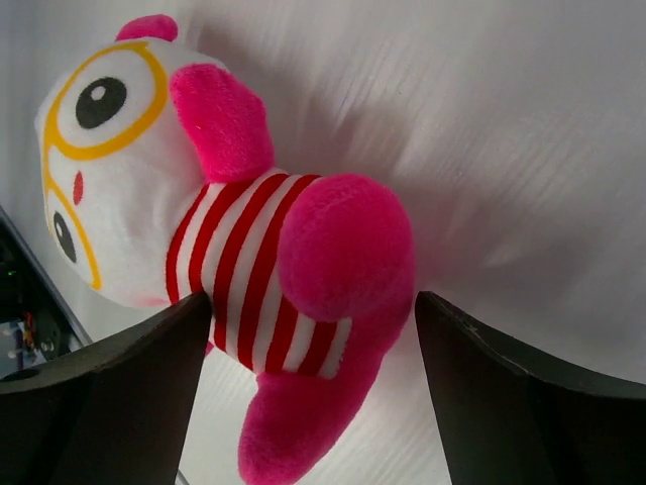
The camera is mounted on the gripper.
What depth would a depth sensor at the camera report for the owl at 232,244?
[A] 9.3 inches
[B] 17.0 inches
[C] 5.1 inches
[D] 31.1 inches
C
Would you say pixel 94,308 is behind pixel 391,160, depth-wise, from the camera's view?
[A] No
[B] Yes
B
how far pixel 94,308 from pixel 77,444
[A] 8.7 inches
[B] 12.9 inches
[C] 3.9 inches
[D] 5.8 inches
B
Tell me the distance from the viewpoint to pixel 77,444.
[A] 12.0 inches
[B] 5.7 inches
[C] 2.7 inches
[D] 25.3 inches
C
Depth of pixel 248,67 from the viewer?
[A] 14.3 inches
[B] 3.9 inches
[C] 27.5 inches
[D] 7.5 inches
D
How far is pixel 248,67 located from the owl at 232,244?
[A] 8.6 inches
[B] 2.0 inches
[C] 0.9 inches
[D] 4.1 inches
D
